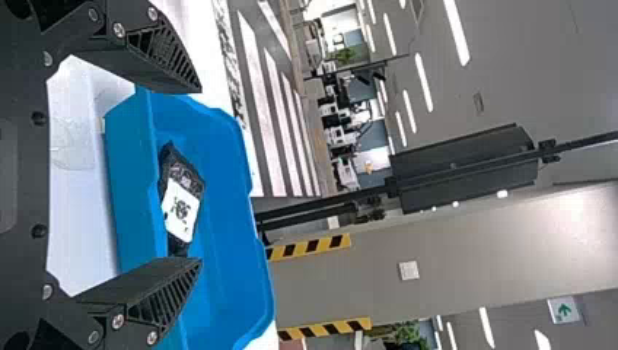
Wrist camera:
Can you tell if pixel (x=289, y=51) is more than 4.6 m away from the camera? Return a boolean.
True
